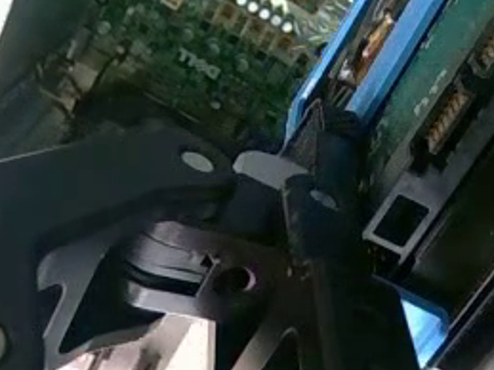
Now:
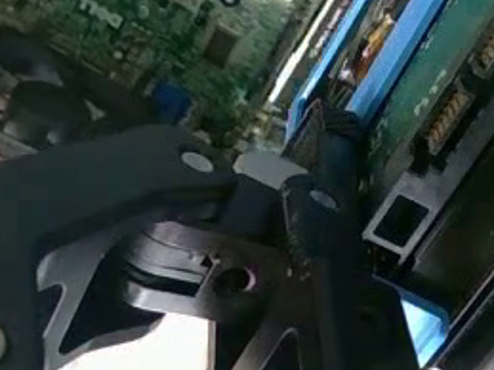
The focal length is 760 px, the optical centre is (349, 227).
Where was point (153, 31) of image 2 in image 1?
[249, 82]
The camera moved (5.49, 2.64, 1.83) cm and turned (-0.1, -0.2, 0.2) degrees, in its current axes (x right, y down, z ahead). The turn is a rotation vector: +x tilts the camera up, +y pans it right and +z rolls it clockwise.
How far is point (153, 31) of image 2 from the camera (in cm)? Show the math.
Same point in image 1: (249, 82)
Lens distortion: small
Without the rotation = (249, 82) rotated by (0.1, 0.2, -0.2) degrees = (251, 81)
Shift in x = 251 - 153 = 98 px
Pixels from centre = 251 - 349 = -98 px
Depth = (focal length × move right - pixels from centre × move ahead) / shift = (760 × 5.49 - (-98) × 1.83) / 98 = (4172.4 - (-179.34)) / 98 = 4351.74 / 98 = 44.4 cm
